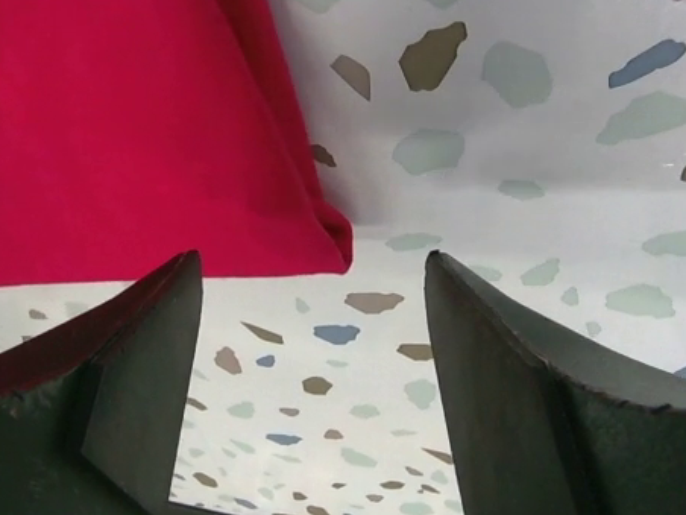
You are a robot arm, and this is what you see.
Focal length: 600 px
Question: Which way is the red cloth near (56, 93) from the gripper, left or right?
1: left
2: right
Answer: 1: left

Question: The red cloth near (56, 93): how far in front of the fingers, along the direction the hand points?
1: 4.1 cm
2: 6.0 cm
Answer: 1: 4.1 cm

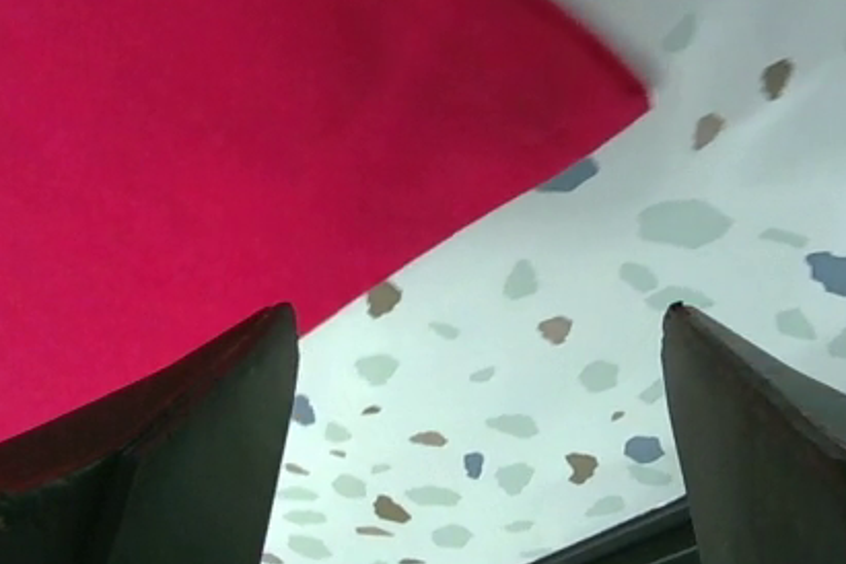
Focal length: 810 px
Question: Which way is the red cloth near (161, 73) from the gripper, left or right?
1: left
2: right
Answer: 1: left

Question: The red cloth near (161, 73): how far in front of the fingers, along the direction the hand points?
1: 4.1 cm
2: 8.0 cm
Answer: 1: 4.1 cm

